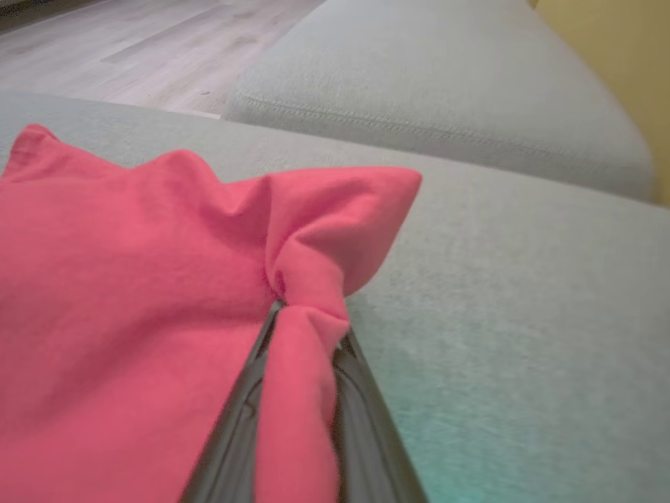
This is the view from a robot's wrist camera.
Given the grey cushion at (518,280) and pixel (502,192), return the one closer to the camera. The grey cushion at (518,280)
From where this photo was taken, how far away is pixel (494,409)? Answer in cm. 12.6cm
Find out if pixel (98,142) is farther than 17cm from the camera Yes
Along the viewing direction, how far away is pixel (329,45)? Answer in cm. 51.1cm
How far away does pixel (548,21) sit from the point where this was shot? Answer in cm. 99.2cm
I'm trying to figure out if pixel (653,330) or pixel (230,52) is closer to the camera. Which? Pixel (653,330)
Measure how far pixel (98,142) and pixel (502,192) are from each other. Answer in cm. 29.1cm
